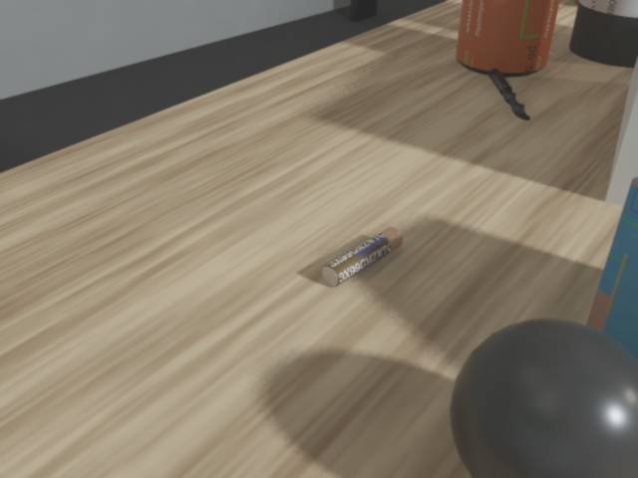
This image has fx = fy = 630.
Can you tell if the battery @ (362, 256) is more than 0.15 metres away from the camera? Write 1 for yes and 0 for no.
1

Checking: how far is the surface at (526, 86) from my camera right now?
0.481 metres.

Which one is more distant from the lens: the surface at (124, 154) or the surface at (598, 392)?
The surface at (124, 154).

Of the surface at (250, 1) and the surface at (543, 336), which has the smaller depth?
The surface at (543, 336).

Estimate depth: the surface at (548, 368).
0.158 metres.

